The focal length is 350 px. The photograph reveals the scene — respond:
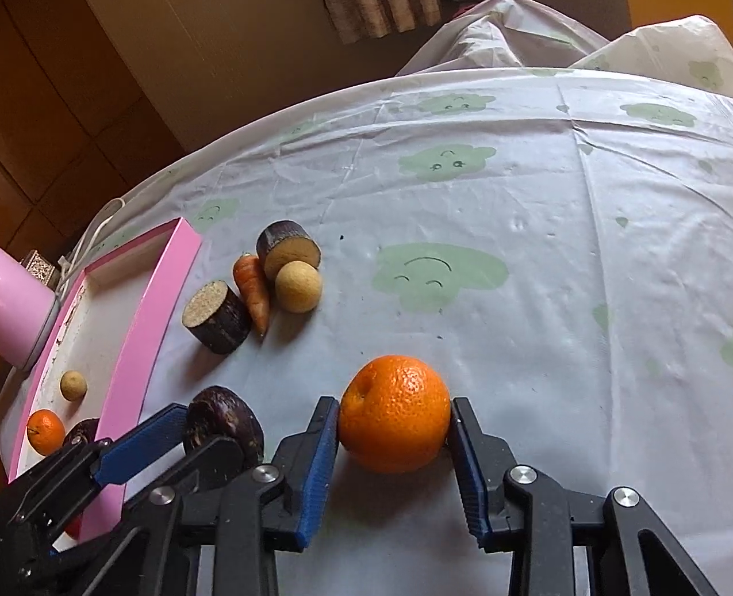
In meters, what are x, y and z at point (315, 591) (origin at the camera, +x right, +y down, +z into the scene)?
(-0.022, 0.109, 0.098)

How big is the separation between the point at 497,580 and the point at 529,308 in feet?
0.360

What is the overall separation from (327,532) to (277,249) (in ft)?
0.461

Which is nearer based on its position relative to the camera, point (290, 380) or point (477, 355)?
point (477, 355)

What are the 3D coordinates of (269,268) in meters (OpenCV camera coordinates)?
(-0.054, -0.016, 0.191)

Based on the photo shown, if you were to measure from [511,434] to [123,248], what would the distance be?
358mm

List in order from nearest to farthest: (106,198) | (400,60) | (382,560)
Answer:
(382,560), (400,60), (106,198)

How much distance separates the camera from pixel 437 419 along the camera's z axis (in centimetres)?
10.0

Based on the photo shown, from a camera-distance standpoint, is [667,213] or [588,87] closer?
[667,213]

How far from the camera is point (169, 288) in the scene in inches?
9.30

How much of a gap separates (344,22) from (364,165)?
0.868 m

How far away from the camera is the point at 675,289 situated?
0.115m

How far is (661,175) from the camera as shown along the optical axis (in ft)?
0.498

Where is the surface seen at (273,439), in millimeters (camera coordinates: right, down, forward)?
(-43, 63, 147)

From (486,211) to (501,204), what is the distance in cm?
1.0

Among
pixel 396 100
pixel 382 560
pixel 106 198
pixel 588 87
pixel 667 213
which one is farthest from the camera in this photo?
pixel 106 198

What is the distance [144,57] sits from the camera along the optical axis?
1.093m

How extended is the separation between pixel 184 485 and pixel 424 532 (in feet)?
0.282

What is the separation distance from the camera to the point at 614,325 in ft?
0.392

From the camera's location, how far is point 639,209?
0.479 ft

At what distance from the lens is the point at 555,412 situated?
0.111m

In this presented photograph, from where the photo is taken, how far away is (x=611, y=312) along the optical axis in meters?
0.123

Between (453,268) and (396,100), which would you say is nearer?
(453,268)
